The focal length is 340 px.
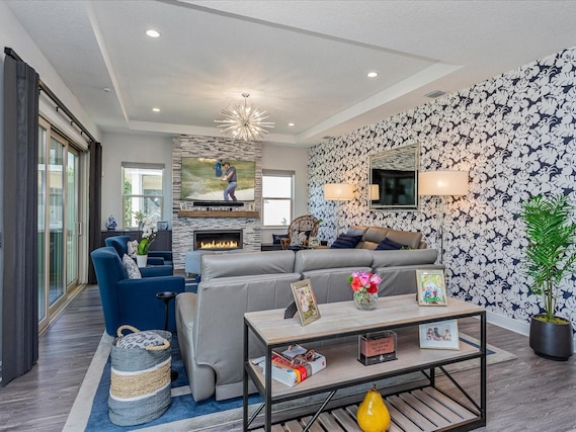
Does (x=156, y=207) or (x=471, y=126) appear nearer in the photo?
(x=471, y=126)

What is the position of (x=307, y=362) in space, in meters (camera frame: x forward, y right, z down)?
(1.88, 0.11, 0.80)

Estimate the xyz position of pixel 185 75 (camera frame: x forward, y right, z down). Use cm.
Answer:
(444, -132, -181)

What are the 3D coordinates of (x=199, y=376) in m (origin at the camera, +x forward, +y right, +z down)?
(2.21, -0.56, 1.03)

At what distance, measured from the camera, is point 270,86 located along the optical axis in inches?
190

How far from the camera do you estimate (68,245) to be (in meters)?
5.19

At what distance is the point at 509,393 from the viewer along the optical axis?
2432mm

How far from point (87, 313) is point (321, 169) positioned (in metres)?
5.59

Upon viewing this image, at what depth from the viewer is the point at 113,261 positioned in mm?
3245

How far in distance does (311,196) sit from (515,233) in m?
5.37

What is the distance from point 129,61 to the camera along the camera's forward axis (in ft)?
13.2

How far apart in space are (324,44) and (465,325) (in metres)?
3.44

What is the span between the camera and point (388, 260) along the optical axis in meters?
2.76

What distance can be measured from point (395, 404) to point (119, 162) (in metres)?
7.00

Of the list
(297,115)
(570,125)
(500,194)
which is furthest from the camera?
(297,115)

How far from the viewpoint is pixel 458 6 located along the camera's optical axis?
259cm

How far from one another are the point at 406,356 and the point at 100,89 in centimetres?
460

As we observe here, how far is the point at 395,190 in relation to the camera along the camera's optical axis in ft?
18.6

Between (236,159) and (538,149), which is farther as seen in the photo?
(236,159)

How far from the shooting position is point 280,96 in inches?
208

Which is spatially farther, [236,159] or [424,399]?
[236,159]

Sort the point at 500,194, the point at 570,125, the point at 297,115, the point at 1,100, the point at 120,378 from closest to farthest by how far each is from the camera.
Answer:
the point at 120,378 → the point at 1,100 → the point at 570,125 → the point at 500,194 → the point at 297,115

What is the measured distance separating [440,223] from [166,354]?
374 cm
